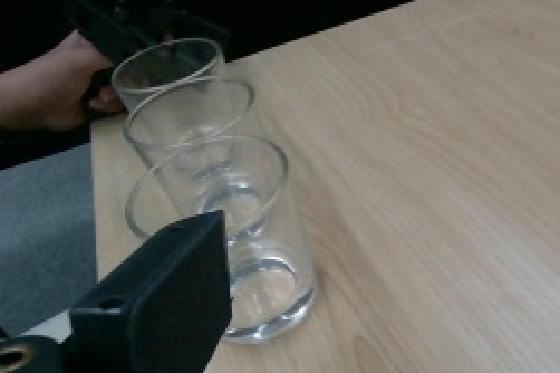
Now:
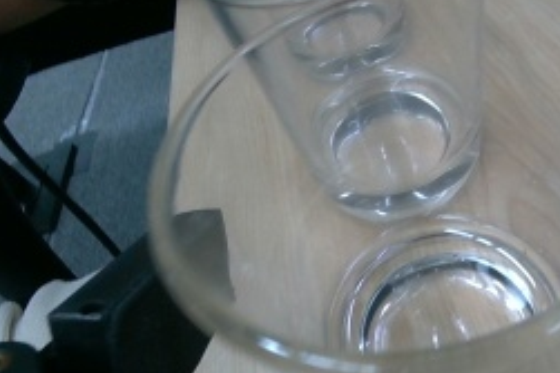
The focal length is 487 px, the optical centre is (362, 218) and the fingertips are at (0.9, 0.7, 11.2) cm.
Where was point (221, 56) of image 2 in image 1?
[138, 172]
